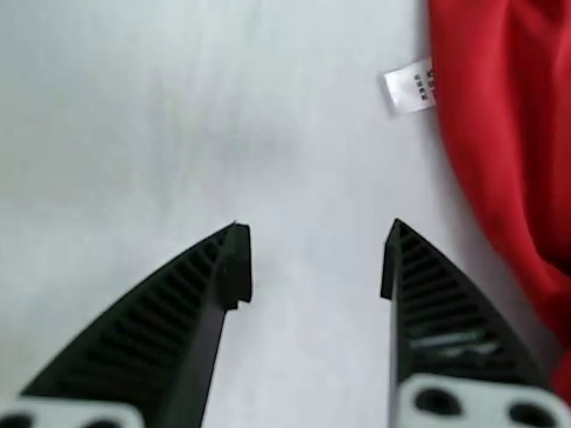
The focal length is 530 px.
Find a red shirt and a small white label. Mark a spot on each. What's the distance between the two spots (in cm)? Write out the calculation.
Red shirt: pixel (537, 79), depth ≈ 17.5 cm
Small white label: pixel (410, 87), depth ≈ 17.8 cm
Difference across the image ≈ 4.0 cm
Depth difference = 17.8 - 17.5 = 0.3 cm
Distance = √(difference across the image² + depth difference²) = √(4.0² + 0.3²) = 4.0 cm
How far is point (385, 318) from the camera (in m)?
0.174
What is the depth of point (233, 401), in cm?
17.4
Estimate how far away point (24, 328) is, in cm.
17.5
